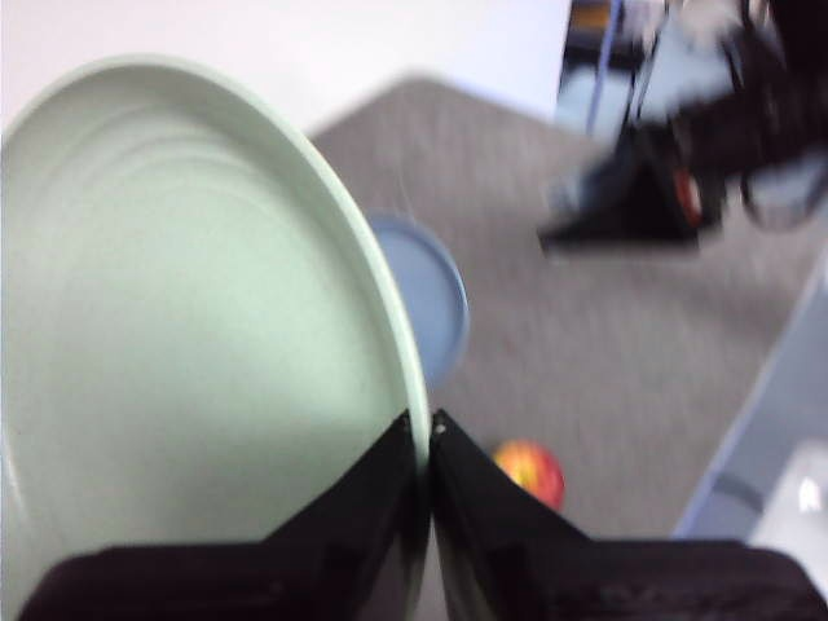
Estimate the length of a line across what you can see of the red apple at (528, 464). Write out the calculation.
Actual span ≈ 7.3 cm
Edge pixels: (502, 443), (564, 492)
Apparent span = √((564 - 502)² + (492 - 443)²) = 79 px
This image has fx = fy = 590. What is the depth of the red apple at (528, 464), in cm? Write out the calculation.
Distance = focal length · actual span / apparent span = 590 · 7.3 / 79 = 54.5 cm
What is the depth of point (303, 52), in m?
0.928
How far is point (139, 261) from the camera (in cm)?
17.6
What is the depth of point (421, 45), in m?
1.145
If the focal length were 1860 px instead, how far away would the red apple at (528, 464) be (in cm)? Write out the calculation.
Distance = focal length · actual span / apparent span = 1860 · 7.3 / 79 = 171.9 cm
